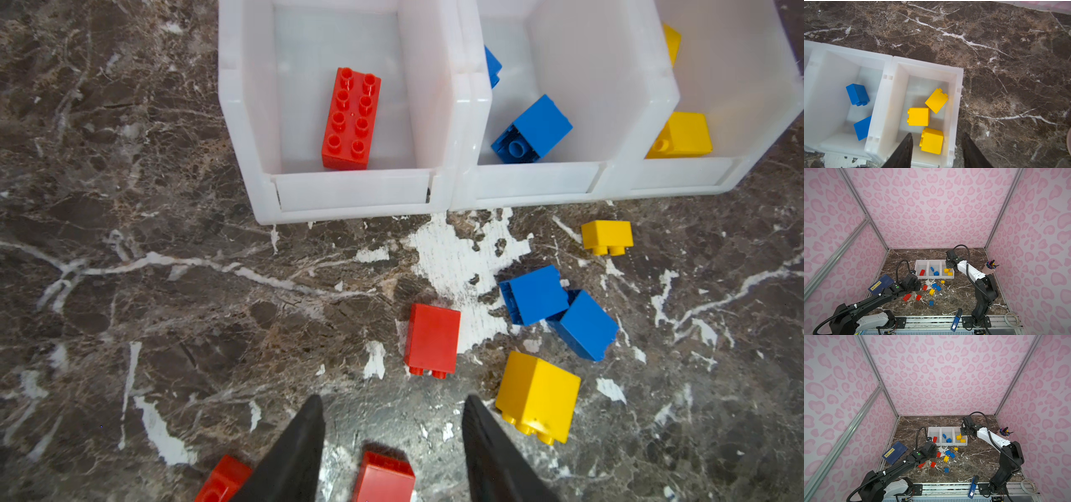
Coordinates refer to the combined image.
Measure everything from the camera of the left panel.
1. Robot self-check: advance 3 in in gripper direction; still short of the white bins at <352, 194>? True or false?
true
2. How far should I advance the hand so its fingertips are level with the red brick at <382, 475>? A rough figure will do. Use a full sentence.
The forward offset of the red brick at <382, 475> from the gripper's fingertips along the approach axis is 3 cm.
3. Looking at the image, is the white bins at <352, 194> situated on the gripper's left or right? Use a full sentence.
Compared with the jaws, the white bins at <352, 194> is off to the left.
